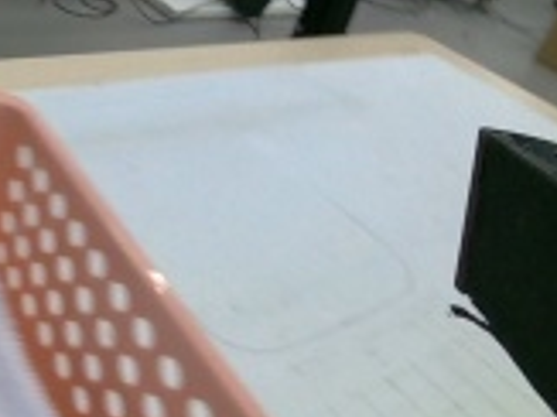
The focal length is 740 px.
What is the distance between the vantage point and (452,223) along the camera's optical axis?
19.36 inches

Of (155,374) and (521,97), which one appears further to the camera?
(521,97)

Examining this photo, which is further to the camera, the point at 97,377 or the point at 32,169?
the point at 32,169

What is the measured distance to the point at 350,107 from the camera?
1.927ft

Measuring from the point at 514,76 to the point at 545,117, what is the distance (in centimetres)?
236.8

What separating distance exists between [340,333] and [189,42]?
6.546 feet

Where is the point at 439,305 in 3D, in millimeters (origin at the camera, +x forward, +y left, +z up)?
(413, -78, -49)

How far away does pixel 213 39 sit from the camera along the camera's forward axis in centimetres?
235.1

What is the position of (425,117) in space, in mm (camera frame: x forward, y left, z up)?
(619, -111, 73)

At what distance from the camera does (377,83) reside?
25.65 inches

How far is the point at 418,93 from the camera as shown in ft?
2.174

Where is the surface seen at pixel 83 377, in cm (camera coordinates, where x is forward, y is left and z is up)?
(24.2, 6.4, -5.6)

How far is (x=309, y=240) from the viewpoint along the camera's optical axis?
0.419 m

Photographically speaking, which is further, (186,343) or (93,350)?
(93,350)

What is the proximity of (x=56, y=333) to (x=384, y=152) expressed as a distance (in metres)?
0.335

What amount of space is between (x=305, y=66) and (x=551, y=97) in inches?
98.27

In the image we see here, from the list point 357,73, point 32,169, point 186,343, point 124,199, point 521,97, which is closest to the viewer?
point 186,343

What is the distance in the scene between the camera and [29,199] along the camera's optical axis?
0.862 ft

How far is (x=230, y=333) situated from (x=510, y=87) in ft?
1.674

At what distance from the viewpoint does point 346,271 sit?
1.337 feet

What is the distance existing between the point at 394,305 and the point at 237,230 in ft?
0.282

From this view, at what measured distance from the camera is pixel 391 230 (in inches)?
18.06

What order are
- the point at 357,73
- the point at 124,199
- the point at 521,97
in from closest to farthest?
the point at 124,199
the point at 357,73
the point at 521,97
